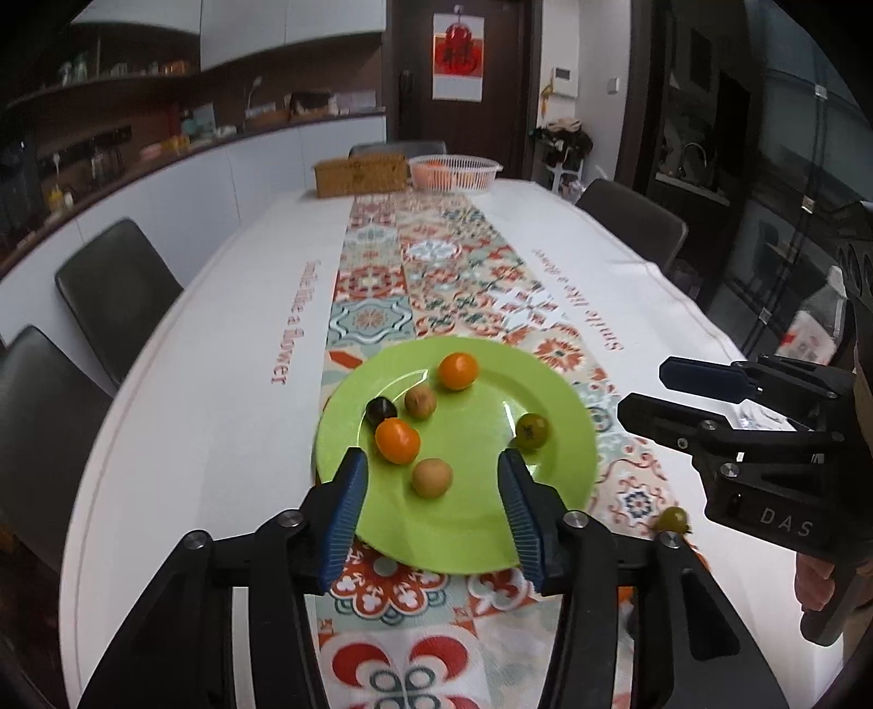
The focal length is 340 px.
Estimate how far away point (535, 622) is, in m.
0.162
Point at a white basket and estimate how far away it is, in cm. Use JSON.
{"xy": [437, 173], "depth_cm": 78.2}
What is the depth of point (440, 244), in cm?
54.5
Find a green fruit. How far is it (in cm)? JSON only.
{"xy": [532, 429], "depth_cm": 24.2}
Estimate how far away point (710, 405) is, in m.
0.290
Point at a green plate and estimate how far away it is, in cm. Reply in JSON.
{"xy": [456, 533], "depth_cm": 20.0}
